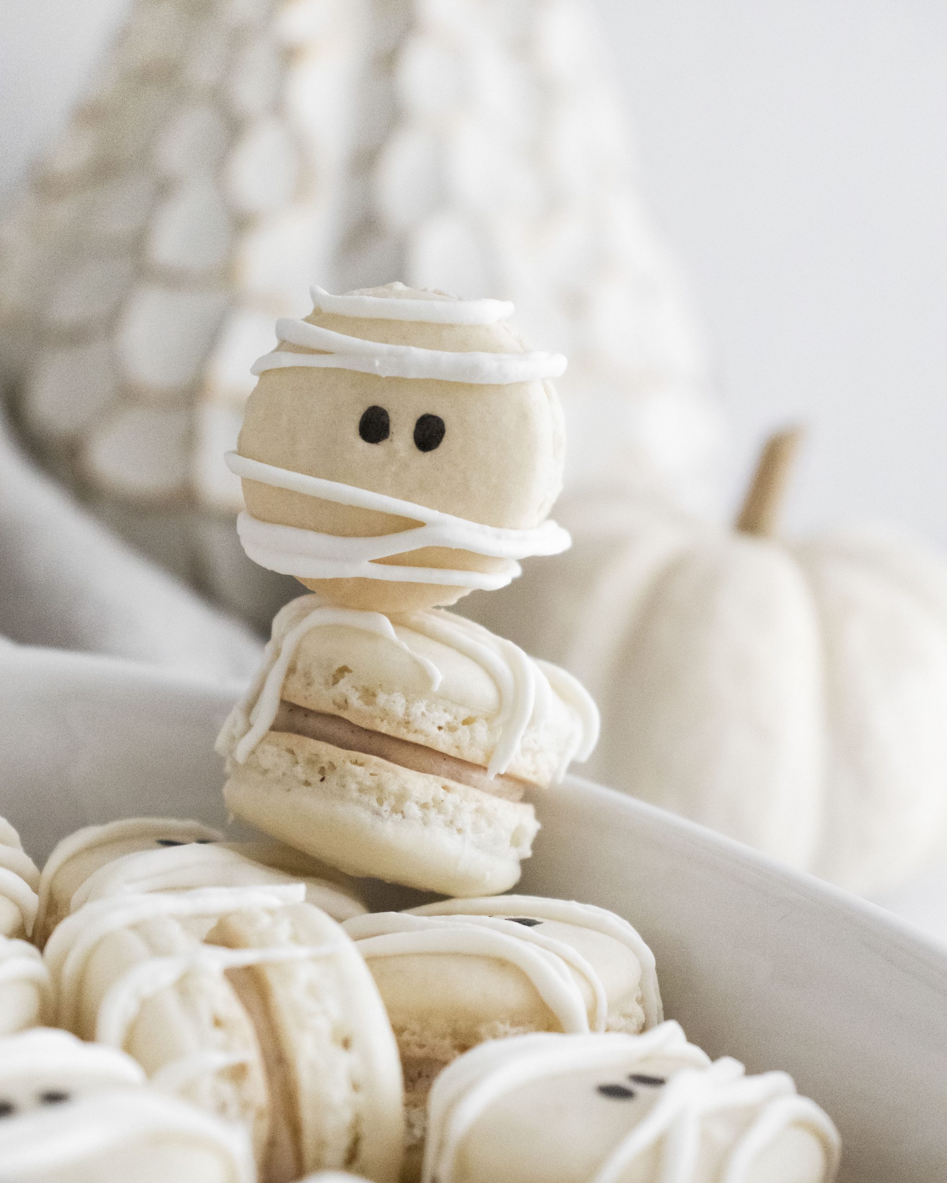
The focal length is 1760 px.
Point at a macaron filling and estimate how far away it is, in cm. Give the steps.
Location: (394, 750)
Endpoints: (276, 715), (525, 790)
Span in pixels = sqrt((525 - 276)^2 + (790 - 715)^2) = 260 px
Real span: about 3.4 cm
Depth = focal length * real span / span in pixels = 1760 * 3.4 / 260 = 23.0 cm
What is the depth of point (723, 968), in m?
0.23
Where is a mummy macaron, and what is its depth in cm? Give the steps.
Location: (402, 744)
Endpoints: (229, 723), (587, 755)
Span in pixels = sqrt((587 - 229)^2 + (755 - 723)^2) = 359 px
Real span: about 4.8 cm
Depth = focal length * real span / span in pixels = 1760 * 4.8 / 359 = 23.5 cm
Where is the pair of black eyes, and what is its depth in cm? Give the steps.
Location: (384, 429)
Endpoints: (359, 423), (444, 434)
Span in pixels = sqrt((444 - 359)^2 + (434 - 423)^2) = 86 px
Real span: about 1.1 cm
Depth = focal length * real span / span in pixels = 1760 * 1.1 / 86 = 22.5 cm
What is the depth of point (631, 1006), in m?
0.23
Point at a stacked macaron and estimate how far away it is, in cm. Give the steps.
Location: (379, 558)
Endpoints: (398, 284), (402, 880)
Span in pixels = sqrt((402 - 398)^2 + (880 - 284)^2) = 596 px
Real span: about 7.8 cm
Depth = focal length * real span / span in pixels = 1760 * 7.8 / 596 = 23.0 cm
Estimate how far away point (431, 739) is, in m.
0.23
